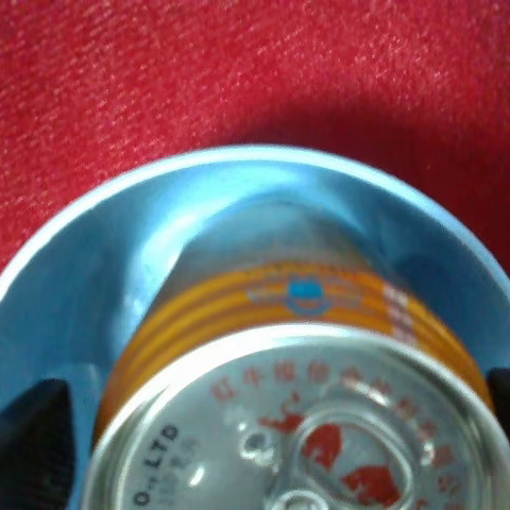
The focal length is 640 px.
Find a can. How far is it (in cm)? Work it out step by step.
Position in the image: (301, 414)
Edges: (115, 415), (492, 415)
Span in pixels = 492 − 115 = 377 px
Actual span ≈ 4.9 cm
Distance = focal length × actual span ÷ span in pixels = 640 × 4.9 ÷ 377 = 8.3 cm
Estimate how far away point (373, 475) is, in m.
0.089
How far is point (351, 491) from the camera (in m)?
0.089
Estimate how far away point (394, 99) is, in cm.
17.0
